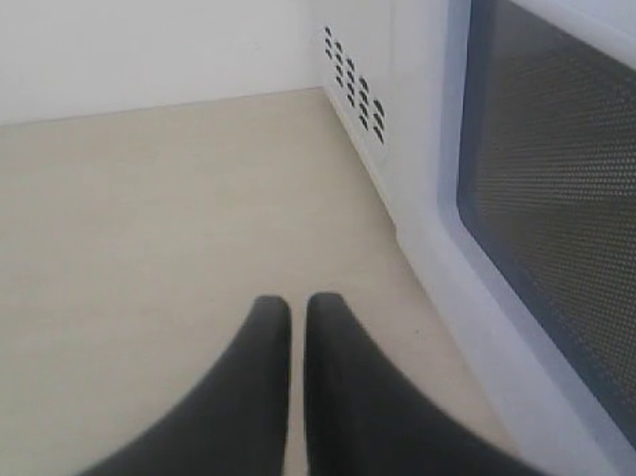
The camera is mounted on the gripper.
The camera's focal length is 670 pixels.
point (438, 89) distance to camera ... 13.5 in.
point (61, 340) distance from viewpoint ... 16.0 in.
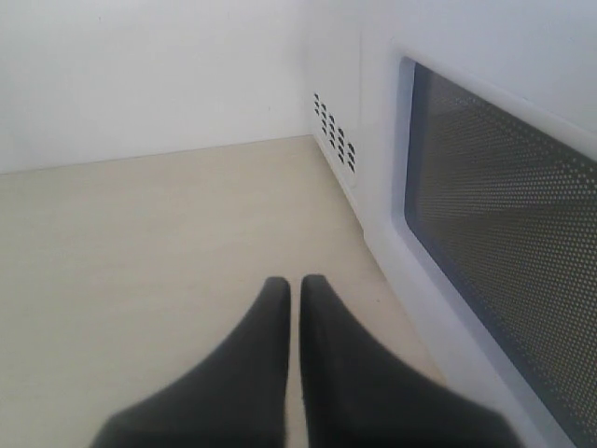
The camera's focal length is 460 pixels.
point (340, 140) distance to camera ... 19.9 in.
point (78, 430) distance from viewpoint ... 12.2 in.
